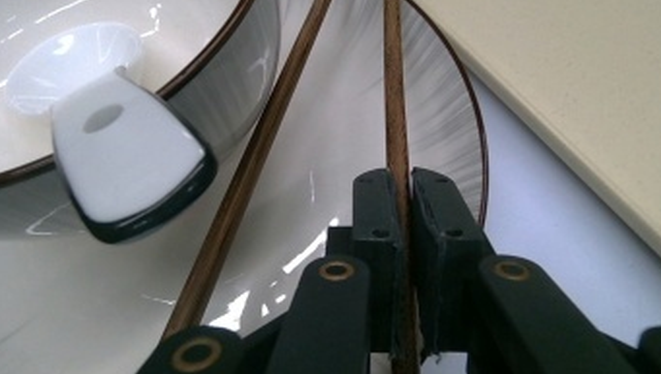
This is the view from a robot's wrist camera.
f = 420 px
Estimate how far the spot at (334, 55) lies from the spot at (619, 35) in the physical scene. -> Looks like 11.5 cm.
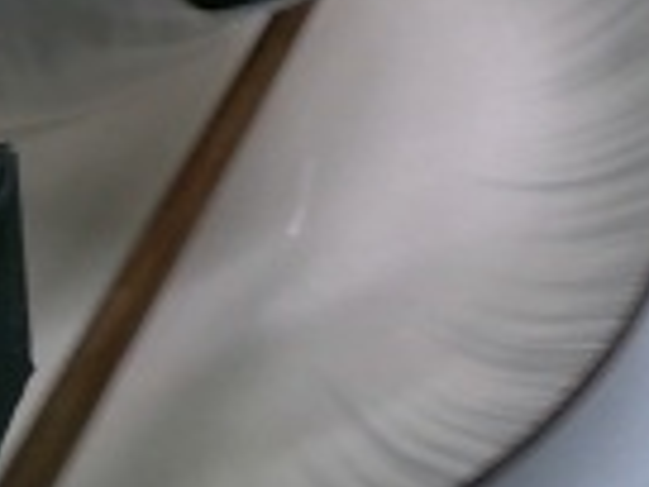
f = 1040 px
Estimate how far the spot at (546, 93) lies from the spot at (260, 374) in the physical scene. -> Looks like 6.9 cm.
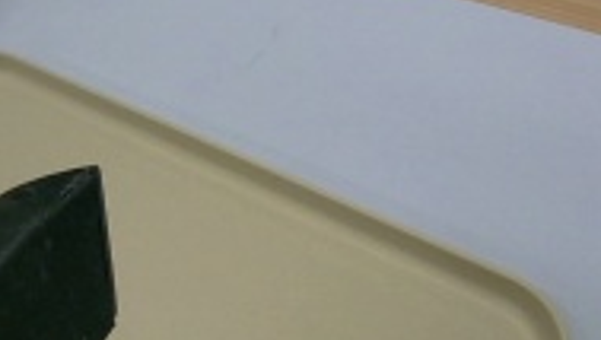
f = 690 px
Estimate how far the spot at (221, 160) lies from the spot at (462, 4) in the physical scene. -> Looks like 20.9 cm.
